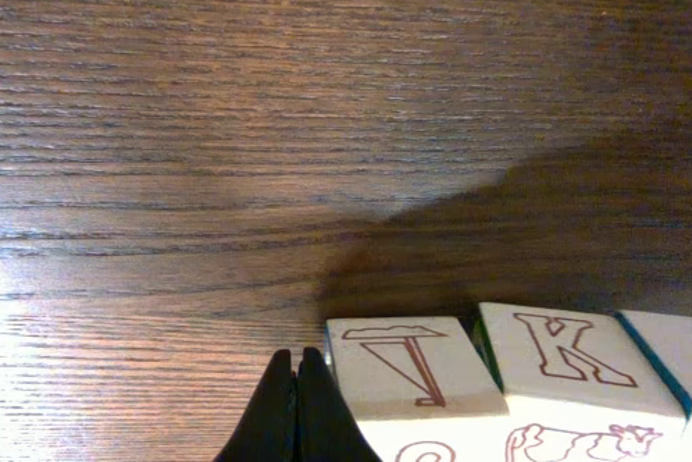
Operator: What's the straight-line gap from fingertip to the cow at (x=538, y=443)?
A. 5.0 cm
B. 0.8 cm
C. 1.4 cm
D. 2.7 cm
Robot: A. 5.0 cm
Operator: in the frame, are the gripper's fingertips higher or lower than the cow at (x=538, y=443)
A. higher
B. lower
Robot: A. higher
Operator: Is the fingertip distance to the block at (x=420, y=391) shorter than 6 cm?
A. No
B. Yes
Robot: B. Yes
